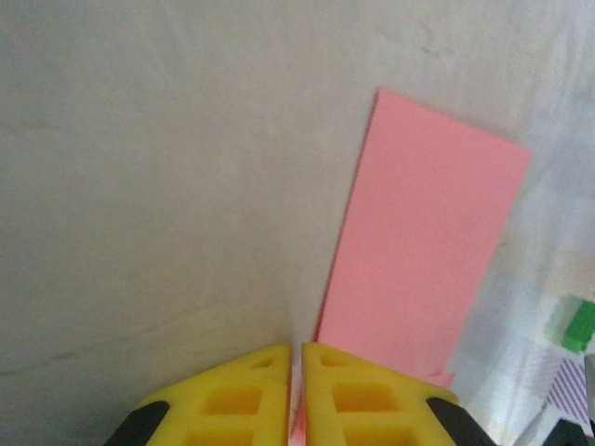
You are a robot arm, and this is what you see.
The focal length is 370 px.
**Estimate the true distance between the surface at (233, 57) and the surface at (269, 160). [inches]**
About 0.8 inches.

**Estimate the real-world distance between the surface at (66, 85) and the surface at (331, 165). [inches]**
About 2.1 inches.

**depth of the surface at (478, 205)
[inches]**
About 5.7 inches.

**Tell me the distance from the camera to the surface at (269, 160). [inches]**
About 2.8 inches.

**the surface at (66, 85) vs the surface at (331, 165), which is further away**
The surface at (331, 165).

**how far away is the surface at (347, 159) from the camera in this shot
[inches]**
About 3.3 inches.

